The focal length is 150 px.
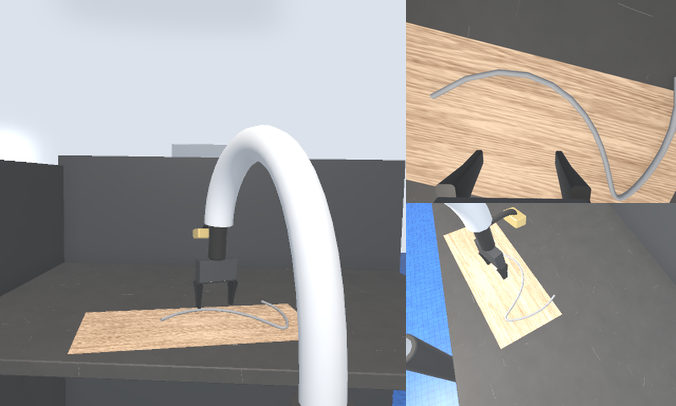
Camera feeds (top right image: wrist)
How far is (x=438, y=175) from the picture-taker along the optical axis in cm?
19.4

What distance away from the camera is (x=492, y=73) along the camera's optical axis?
0.544 feet

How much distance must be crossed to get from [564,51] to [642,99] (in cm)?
11.1

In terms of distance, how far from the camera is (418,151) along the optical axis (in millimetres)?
186

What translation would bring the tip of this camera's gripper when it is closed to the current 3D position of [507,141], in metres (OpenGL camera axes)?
(-0.021, 0.005, -0.040)

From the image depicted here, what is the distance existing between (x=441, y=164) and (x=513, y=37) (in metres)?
0.191

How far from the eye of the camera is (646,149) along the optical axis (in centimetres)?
20.4

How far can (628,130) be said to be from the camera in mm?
197

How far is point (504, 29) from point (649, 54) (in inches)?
6.55

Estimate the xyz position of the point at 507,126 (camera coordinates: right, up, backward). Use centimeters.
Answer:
(-4.3, -3.3, -18.7)

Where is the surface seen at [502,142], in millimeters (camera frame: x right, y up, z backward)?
(-51, -54, -190)

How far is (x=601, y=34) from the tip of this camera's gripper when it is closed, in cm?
16.0

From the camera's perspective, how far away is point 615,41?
0.175 meters

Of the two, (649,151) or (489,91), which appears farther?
(649,151)

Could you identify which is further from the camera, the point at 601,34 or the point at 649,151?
the point at 649,151

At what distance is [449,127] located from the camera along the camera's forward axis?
0.597 feet

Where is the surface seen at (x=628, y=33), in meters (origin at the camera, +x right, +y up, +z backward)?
(0.096, 0.075, -0.175)

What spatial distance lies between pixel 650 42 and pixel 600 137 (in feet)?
0.403

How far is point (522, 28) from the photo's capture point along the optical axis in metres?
0.165

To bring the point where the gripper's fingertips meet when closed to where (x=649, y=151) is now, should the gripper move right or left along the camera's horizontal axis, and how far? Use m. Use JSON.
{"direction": "right", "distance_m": 0.161}

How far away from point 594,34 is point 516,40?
0.287 feet

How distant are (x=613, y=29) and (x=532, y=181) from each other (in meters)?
0.214

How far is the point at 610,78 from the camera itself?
18.3cm
